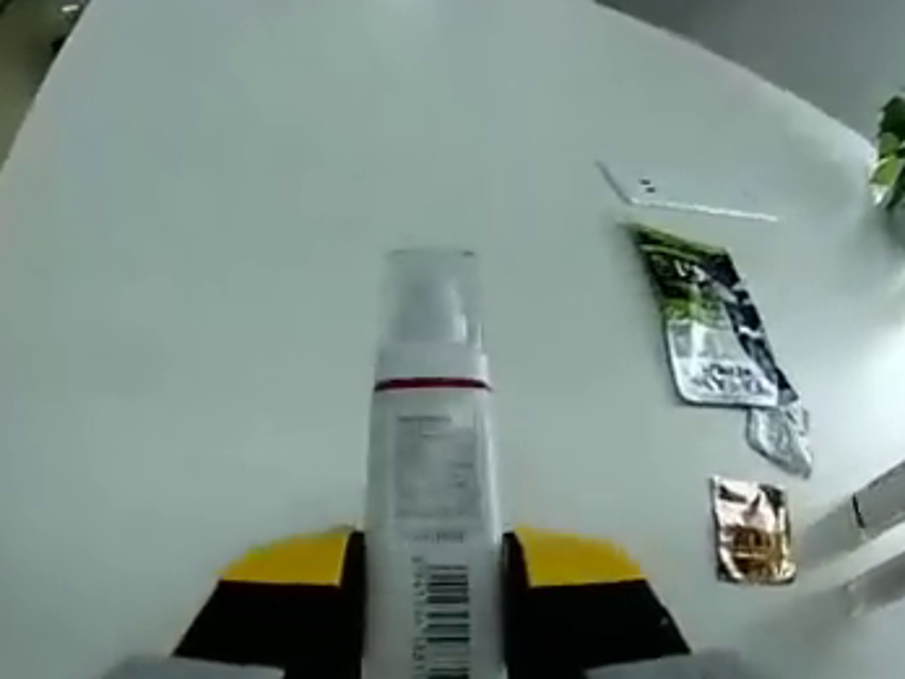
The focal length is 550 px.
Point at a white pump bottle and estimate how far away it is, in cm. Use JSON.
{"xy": [432, 534], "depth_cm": 9.8}
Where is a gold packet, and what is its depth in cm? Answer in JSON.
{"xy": [755, 529], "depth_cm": 24.5}
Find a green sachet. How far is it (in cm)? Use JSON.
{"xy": [708, 318], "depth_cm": 34.8}
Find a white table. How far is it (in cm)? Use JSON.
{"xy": [232, 180], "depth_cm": 30.2}
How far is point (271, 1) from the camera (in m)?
0.487
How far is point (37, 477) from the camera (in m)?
0.164
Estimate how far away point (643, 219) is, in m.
0.411
